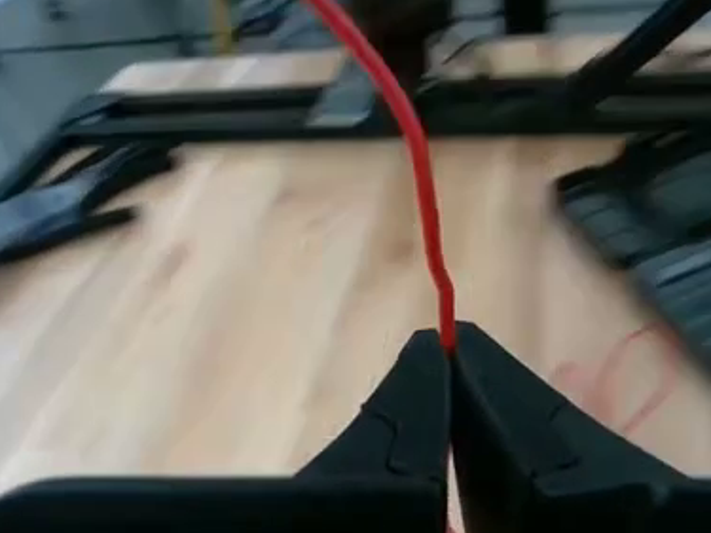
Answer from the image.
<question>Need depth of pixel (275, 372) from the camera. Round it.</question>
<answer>15 in</answer>
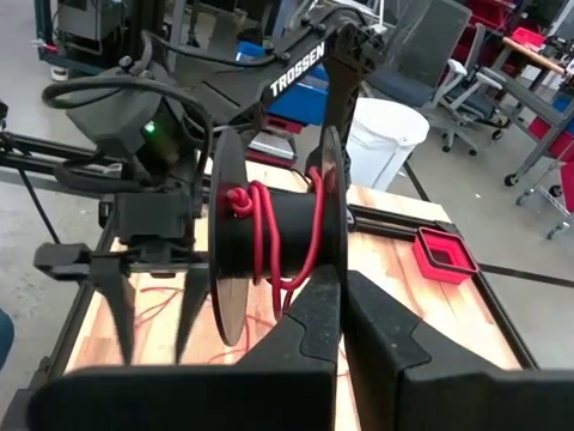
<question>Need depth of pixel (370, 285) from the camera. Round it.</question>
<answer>3 in</answer>
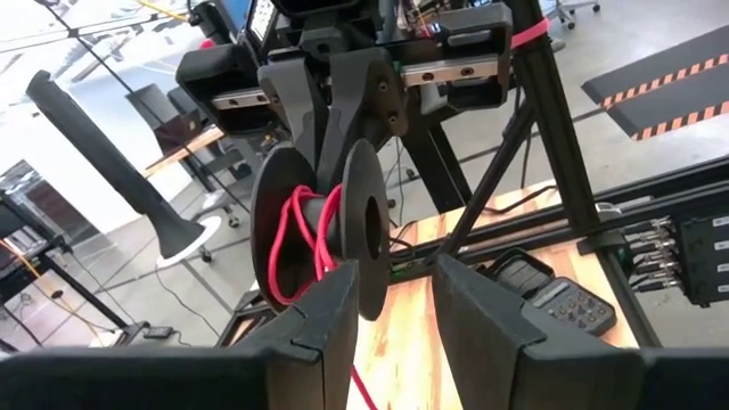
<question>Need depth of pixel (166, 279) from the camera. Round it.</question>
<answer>143 in</answer>
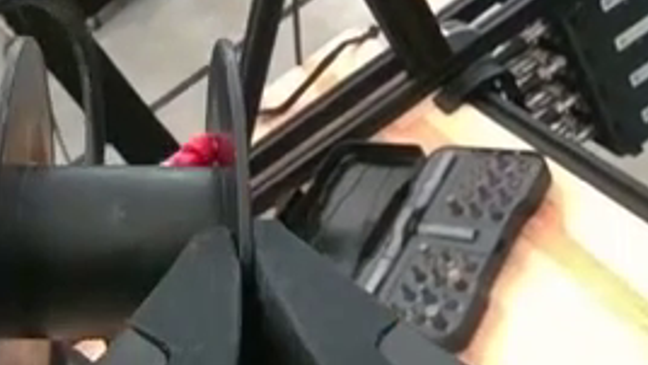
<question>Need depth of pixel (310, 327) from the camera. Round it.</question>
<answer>3 in</answer>
